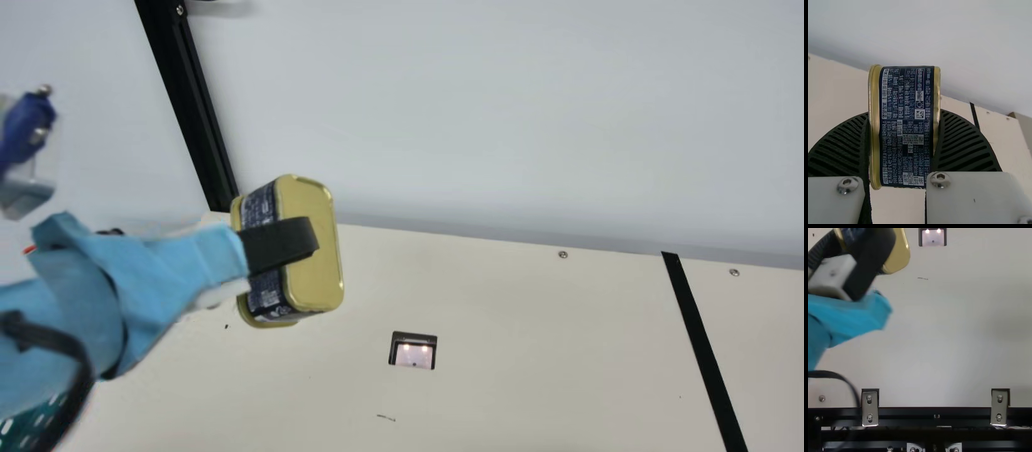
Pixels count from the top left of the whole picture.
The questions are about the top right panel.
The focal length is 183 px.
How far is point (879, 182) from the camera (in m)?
0.119
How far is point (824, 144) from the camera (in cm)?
9.3
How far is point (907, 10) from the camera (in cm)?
46.1
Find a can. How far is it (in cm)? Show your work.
Pixel: (905, 126)
Opposite edges: (904, 66), (904, 187)
Size in pixels = 187 − 66 = 121 px
Actual size ≈ 7.8 cm
Distance from the camera = focal length × actual size ÷ size in pixels = 183 × 7.8 ÷ 121 = 11.8 cm
